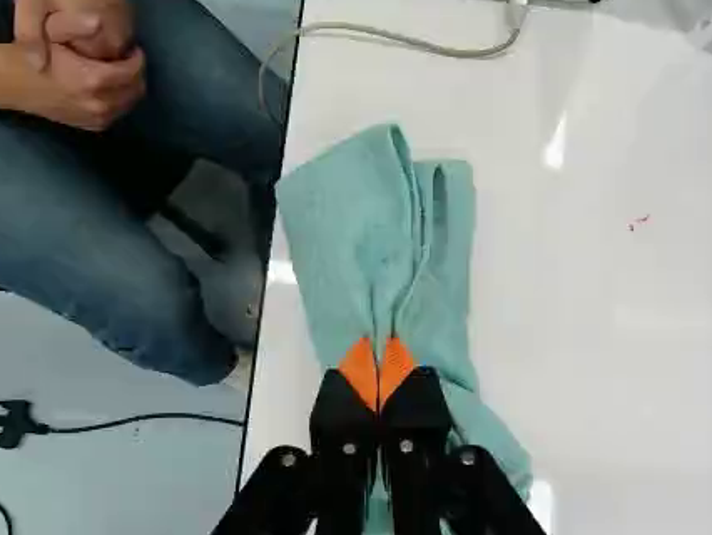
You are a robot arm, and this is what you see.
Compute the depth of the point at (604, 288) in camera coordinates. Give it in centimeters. 27.6 centimeters
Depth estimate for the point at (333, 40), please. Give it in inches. 12.1 inches
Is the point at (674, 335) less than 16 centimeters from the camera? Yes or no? no
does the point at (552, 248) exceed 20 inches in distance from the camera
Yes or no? no
